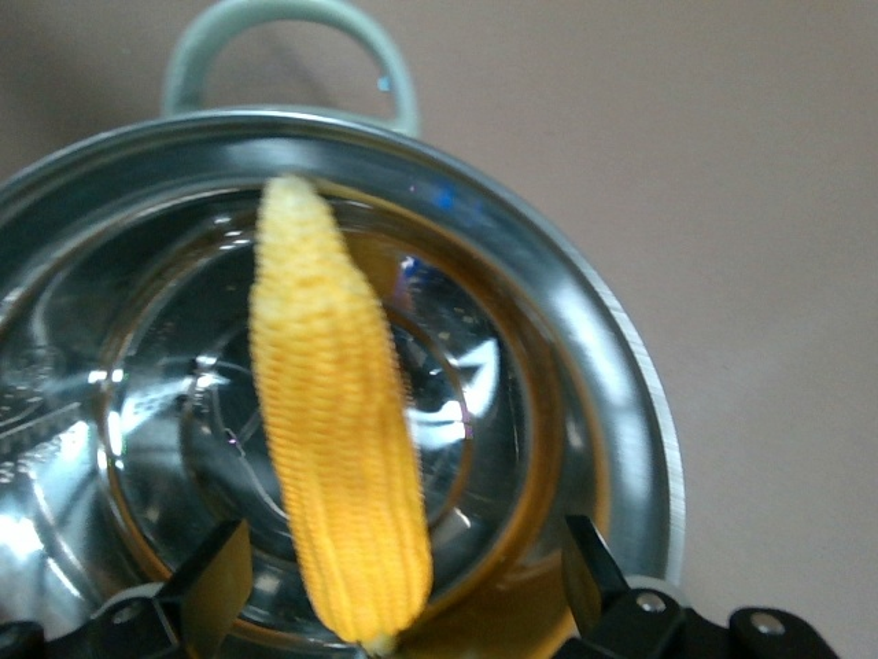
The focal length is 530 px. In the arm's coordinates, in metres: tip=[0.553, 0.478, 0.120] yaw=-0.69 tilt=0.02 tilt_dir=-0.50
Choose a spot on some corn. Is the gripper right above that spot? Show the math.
Corn: pixel (338, 453)
Going straight down, the gripper lands at: (410, 479)
Error right in the picture ≈ -0.025 m
Error up in the picture ≈ 0.014 m
Picture right, in the arm's axes = (cos(yaw), sin(yaw)) = (cos(-0.69), sin(-0.69)) = (0.771, -0.637)
Picture up, in the arm's axes = (-sin(yaw), cos(yaw)) = (0.637, 0.771)
Move = error right × picture right + error up × picture up = -0.025 × (0.771, -0.637) + 0.014 × (0.637, 0.771) = (-0.010, 0.027) m
New position = tip + move = (0.553, 0.478) + (-0.010, 0.027) = (0.543, 0.505) m
Distance to move = √((-0.010)² + 0.027²) = 0.029 m
Lined up (within 0.02 m)? 0.029 ≥ 0.02, so no
